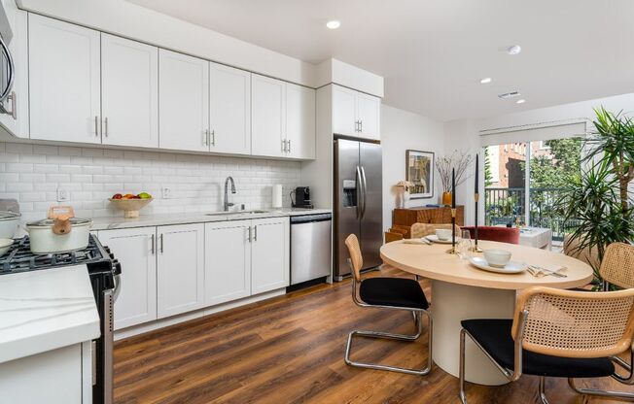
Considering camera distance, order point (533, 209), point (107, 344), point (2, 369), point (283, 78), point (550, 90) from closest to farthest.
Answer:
point (2, 369), point (107, 344), point (283, 78), point (550, 90), point (533, 209)

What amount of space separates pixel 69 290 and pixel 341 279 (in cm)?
331

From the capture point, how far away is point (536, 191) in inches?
234

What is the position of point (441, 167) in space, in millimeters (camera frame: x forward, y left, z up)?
(6578, -2561, 708)

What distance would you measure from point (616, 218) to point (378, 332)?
2217mm

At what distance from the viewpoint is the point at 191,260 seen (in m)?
2.71

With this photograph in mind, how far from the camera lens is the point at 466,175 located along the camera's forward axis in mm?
6418

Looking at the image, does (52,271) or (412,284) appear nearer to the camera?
(52,271)

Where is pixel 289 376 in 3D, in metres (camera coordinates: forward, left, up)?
(1.96, 0.17, -1.07)

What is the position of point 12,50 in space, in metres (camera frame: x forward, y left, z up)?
(2.02, 1.92, 0.96)

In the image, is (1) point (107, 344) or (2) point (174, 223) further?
(2) point (174, 223)

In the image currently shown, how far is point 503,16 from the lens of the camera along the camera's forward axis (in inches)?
108

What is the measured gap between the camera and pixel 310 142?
3.91 meters

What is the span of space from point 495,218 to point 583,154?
1.87 metres

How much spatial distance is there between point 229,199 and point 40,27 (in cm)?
203

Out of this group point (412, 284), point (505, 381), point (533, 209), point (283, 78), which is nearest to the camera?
point (505, 381)

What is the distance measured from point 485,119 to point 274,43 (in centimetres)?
489

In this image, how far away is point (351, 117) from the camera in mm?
3939

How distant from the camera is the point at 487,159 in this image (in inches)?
259

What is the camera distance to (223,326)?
104 inches

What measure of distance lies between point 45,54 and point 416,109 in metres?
5.15

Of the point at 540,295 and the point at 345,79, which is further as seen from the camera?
the point at 345,79

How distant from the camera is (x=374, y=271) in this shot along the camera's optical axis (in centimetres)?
426
